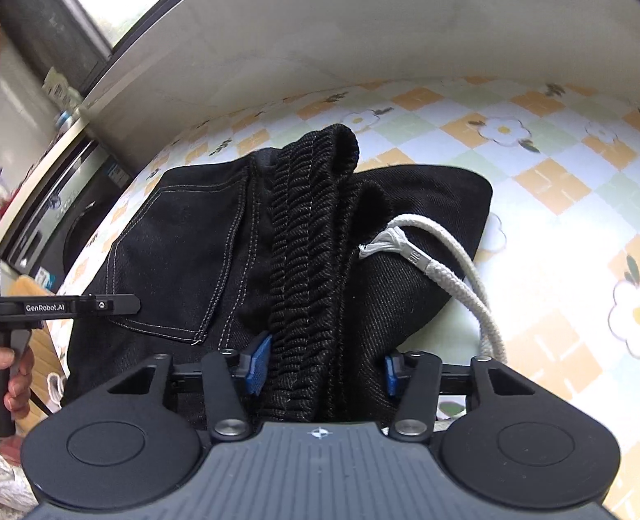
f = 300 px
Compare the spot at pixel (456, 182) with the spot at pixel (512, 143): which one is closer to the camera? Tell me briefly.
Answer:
The spot at pixel (456, 182) is closer to the camera.
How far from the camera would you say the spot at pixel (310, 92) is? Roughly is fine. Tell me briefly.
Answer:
Around 477 mm.
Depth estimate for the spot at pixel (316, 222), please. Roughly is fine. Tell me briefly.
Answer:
It's about 136 mm away.
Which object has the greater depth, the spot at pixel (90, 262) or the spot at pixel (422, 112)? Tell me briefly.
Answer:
The spot at pixel (90, 262) is the farther one.
